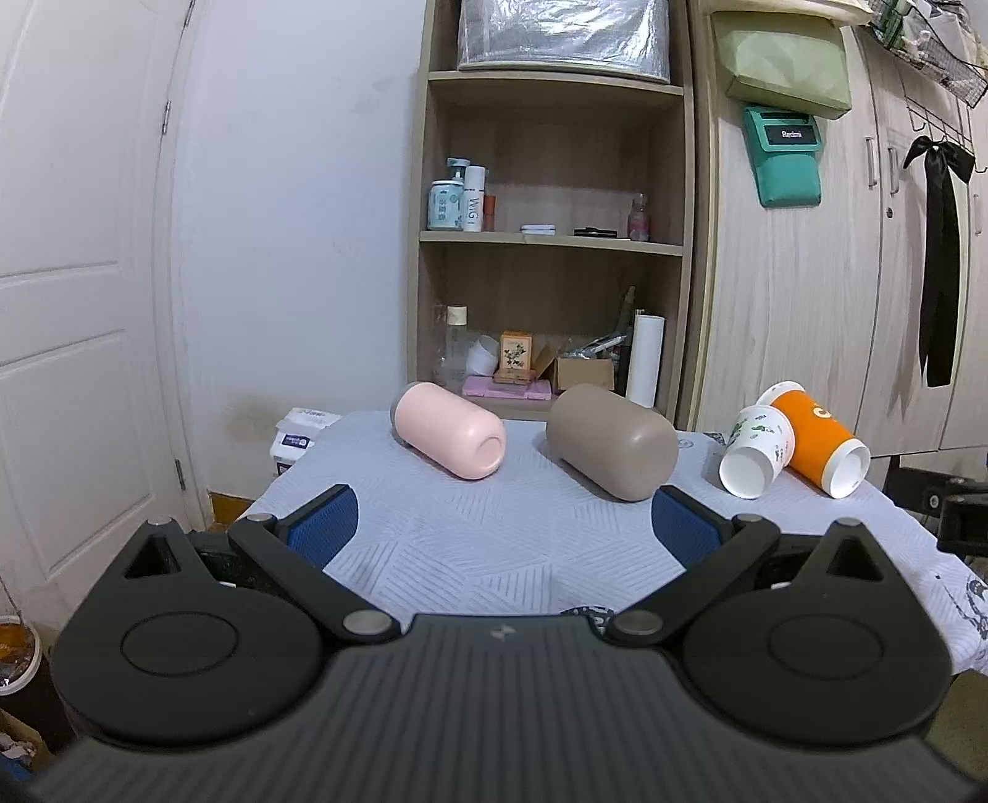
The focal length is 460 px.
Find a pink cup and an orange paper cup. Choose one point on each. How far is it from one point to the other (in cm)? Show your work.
Pink cup: pixel (449, 437), depth ~ 36.8 cm
Orange paper cup: pixel (822, 446), depth ~ 35.4 cm
Offset in the image plane ~ 34.5 cm
Depth offset = 36.8 - 35.4 = 1.4 cm
Distance = sqrt(offset in the image plane**2 + depth offset**2) = sqrt(34.5**2 + 1.4**2) = 34.5 cm
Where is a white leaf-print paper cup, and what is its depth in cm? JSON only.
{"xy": [757, 461], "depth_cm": 34.2}
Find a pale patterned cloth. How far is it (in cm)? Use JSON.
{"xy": [494, 556], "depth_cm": 28.0}
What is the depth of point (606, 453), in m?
0.34
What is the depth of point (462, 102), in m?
0.80
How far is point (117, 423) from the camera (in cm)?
89.8
